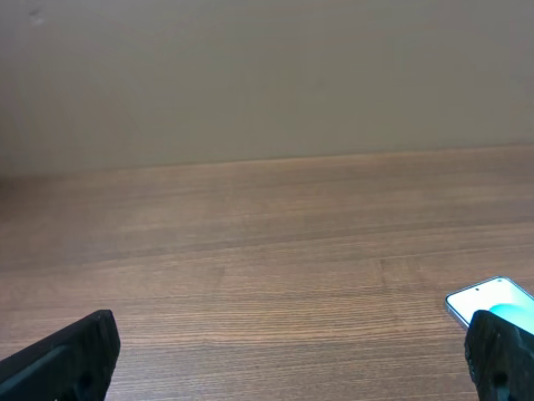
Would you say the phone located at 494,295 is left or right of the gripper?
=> Right, no doubt.
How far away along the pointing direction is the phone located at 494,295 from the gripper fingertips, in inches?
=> That'd be 6.8 in.
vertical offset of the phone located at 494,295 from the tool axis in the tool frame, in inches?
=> It's 5.4 in down in the gripper's frame.
